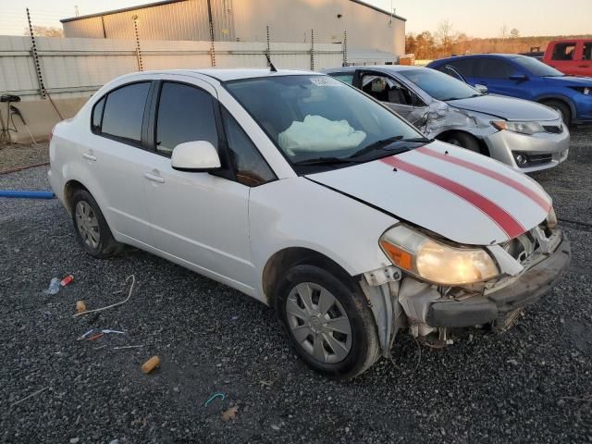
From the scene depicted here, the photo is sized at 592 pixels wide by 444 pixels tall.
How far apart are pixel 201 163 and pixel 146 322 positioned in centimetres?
130

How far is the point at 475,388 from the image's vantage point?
2629mm

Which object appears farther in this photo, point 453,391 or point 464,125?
point 464,125

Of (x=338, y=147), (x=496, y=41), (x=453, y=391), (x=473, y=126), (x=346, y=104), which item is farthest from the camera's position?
(x=496, y=41)

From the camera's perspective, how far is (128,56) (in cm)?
1459

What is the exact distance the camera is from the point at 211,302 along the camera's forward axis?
3684 mm

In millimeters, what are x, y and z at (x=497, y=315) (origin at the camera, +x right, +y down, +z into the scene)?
(977, 456, 2359)

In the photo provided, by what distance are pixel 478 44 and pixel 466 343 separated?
2997 inches

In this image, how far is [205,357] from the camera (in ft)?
9.89

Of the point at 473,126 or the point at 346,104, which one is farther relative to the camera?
the point at 473,126

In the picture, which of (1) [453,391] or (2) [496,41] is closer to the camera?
(1) [453,391]

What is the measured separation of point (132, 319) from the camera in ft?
11.5

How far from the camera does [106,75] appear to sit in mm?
13961

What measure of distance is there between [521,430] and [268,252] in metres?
1.56

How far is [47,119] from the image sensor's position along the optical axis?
11578 millimetres

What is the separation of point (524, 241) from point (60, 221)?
5.01 m

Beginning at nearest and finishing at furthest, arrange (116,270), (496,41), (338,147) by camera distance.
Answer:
(338,147), (116,270), (496,41)

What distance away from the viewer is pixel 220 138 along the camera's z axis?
10.1ft

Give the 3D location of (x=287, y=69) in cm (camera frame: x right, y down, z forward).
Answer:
(-7, -123, 392)

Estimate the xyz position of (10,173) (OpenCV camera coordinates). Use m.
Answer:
(-4.98, -0.85, 8.47)

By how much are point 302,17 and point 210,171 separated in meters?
36.1

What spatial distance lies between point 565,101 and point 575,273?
24.1ft

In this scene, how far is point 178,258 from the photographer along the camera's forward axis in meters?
3.54
